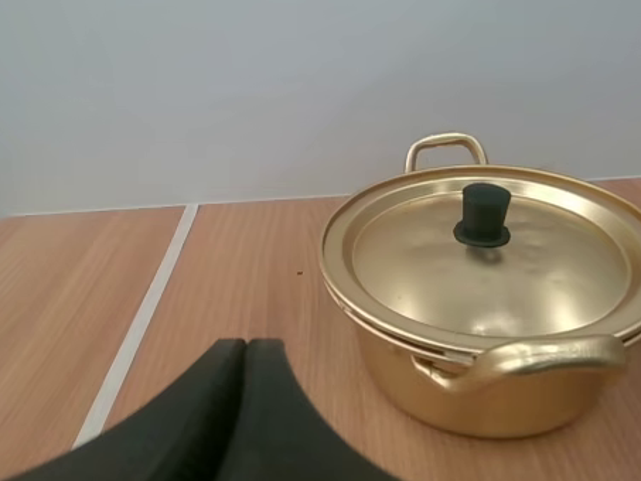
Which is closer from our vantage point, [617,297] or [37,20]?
[617,297]

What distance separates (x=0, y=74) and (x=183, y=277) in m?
0.236

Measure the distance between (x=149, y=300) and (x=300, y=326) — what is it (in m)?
0.113

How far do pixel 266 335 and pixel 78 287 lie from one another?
0.528 ft

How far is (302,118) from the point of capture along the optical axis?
0.461m

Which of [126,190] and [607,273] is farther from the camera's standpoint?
[126,190]

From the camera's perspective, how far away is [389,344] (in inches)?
9.41

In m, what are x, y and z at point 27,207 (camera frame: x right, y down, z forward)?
(-0.279, -0.032, 0.514)

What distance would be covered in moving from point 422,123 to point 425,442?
0.277 meters

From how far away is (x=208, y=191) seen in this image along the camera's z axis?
50.1 cm

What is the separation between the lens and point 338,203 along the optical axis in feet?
1.603

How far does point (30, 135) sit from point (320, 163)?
25.7cm

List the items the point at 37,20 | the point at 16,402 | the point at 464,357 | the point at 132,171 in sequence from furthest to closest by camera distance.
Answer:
the point at 132,171 → the point at 37,20 → the point at 16,402 → the point at 464,357

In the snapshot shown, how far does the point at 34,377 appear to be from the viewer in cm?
32.6

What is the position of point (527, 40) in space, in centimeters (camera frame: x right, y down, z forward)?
(16.0, -15.5, 42.3)

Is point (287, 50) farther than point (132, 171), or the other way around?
point (132, 171)

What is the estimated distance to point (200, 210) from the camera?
49.5cm

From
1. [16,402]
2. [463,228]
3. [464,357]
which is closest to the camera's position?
[464,357]

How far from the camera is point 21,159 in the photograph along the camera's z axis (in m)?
0.487

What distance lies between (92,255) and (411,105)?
0.945 ft

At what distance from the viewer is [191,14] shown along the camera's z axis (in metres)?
0.416

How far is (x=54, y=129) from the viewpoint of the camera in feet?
1.544

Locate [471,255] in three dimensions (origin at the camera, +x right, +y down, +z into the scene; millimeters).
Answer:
(72, 7, 266)
